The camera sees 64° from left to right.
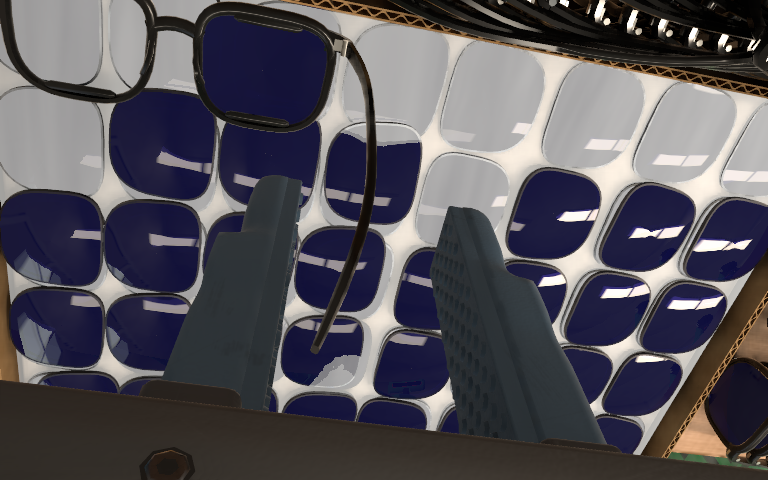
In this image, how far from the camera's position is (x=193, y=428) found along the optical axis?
0.061 m

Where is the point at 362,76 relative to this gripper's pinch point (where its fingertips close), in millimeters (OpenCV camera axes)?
(-4, -59, 81)

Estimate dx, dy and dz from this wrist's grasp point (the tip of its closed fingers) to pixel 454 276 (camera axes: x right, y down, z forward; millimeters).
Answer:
(19, 11, -19)

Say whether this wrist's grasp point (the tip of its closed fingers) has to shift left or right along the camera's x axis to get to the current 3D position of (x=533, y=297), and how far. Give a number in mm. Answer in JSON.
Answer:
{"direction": "right", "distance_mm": 33}

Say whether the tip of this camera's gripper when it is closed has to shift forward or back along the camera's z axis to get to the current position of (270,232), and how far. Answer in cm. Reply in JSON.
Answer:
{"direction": "back", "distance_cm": 3.2}

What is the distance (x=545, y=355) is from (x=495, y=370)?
0.034 ft

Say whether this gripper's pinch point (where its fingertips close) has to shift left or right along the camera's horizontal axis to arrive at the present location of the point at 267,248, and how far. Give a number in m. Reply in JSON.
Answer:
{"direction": "left", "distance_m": 0.018}

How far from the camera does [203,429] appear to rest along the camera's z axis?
0.200ft

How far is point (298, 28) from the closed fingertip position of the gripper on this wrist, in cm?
13.0

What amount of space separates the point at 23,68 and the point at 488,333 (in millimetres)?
230

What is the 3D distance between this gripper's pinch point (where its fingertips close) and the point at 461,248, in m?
0.029

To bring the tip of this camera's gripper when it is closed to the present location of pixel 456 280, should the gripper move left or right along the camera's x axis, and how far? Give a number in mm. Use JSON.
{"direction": "right", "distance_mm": 19}

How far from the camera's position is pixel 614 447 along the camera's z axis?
0.285ft

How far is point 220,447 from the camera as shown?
0.060 meters

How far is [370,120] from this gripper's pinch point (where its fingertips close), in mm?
67

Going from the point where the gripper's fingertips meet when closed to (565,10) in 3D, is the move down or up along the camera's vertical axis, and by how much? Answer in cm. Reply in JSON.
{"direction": "up", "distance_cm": 7.8}

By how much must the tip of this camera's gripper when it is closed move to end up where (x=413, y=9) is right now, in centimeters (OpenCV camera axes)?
(1.4, -7.9, 6.7)

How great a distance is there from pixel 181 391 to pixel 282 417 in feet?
0.063

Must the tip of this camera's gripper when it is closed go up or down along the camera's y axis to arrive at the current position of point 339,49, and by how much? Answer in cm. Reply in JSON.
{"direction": "up", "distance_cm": 7.5}

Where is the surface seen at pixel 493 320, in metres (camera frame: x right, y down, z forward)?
(0.020, 0.014, 0.111)
